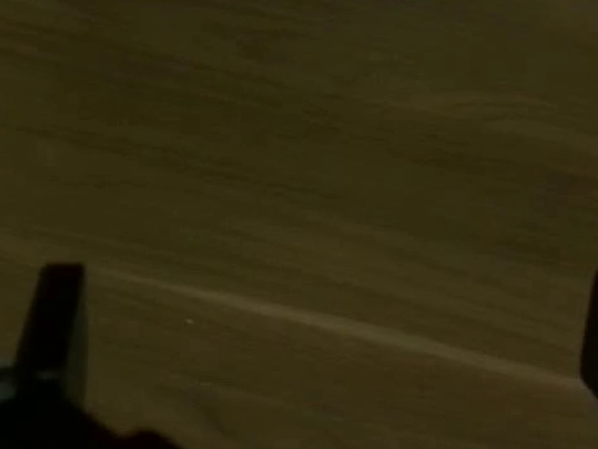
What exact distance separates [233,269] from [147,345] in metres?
0.087

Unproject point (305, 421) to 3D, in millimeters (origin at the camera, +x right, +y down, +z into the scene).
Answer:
(3, 152, 741)

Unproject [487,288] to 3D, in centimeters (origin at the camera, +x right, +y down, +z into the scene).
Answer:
(13.9, 4.7, 73.4)

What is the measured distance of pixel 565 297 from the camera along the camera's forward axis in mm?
747

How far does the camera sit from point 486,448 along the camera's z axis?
2.538 ft

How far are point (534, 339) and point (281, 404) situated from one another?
0.654 feet

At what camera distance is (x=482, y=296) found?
735 millimetres

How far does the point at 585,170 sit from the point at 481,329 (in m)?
0.141

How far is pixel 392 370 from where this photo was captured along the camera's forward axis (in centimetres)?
74.0

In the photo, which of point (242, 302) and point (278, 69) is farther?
point (242, 302)

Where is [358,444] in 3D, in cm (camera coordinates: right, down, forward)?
(4.4, 17.1, 75.4)

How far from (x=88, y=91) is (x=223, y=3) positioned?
0.369 ft

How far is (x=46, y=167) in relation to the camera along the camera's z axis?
65.0 cm

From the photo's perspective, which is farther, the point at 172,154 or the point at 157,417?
the point at 157,417

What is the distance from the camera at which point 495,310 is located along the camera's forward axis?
740 mm

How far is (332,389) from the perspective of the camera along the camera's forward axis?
737mm

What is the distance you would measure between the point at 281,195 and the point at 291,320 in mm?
98

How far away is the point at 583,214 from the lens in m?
0.729

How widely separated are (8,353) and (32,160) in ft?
0.494

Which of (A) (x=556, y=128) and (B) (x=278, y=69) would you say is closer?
(B) (x=278, y=69)

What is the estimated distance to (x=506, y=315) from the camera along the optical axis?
743 mm
